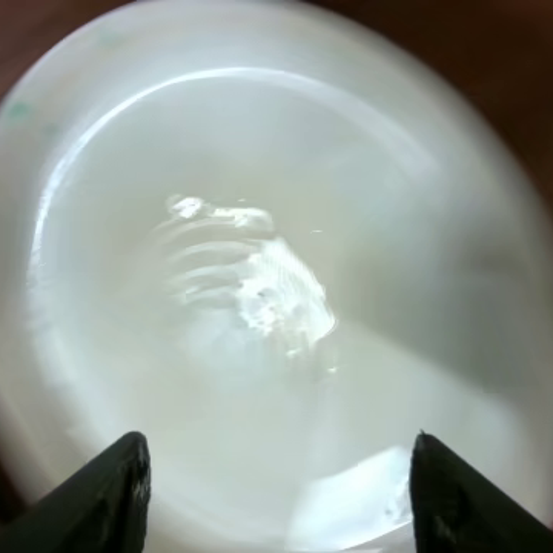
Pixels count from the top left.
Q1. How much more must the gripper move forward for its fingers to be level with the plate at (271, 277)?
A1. 7.2cm.

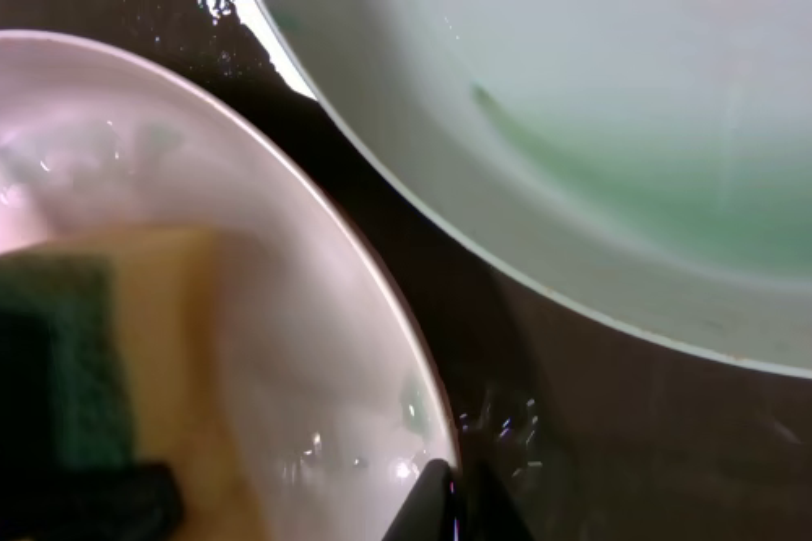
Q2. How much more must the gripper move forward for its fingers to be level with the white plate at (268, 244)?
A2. 3.4cm.

